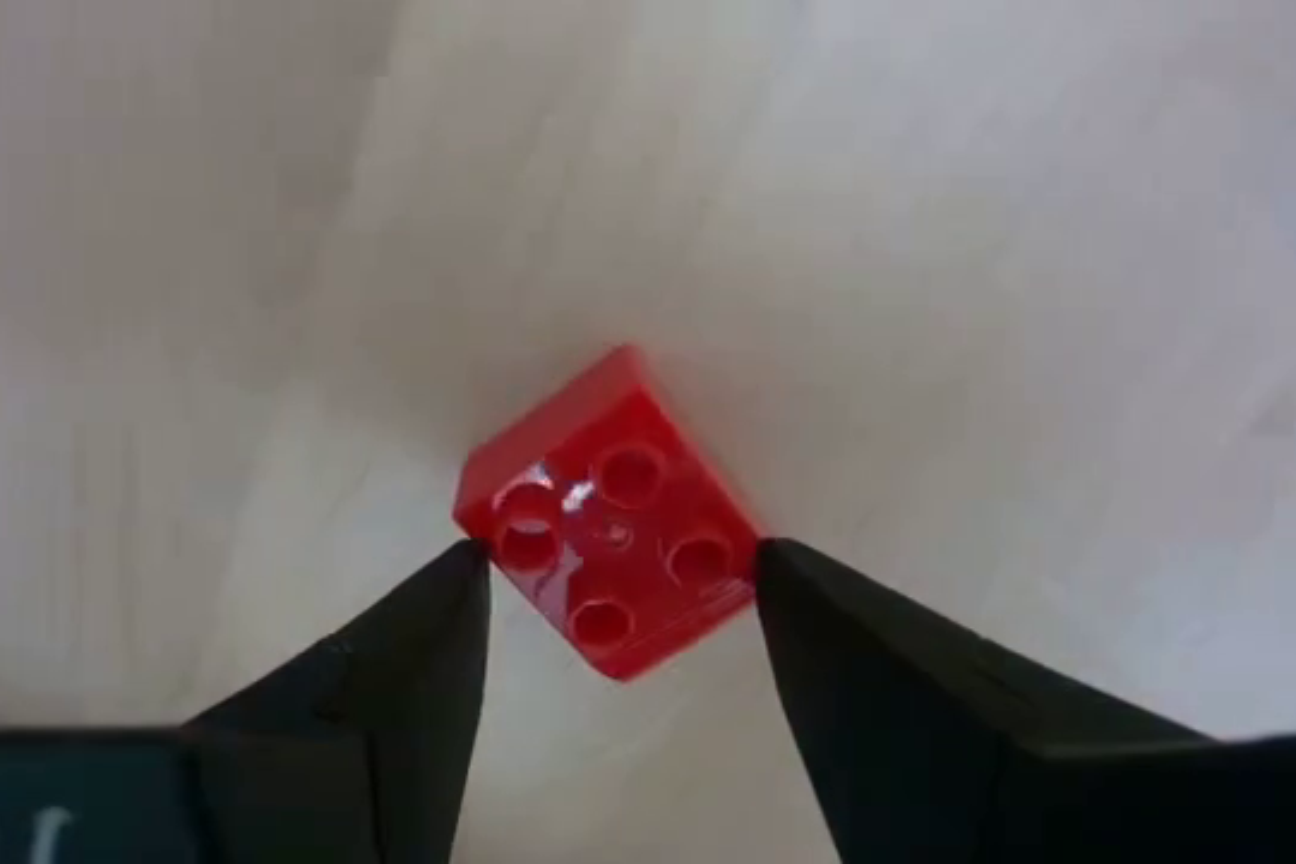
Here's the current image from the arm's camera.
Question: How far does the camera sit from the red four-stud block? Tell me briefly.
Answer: The red four-stud block is at a depth of 10.0 centimetres.

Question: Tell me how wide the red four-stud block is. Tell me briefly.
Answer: The true width of the red four-stud block is 2.8 centimetres.

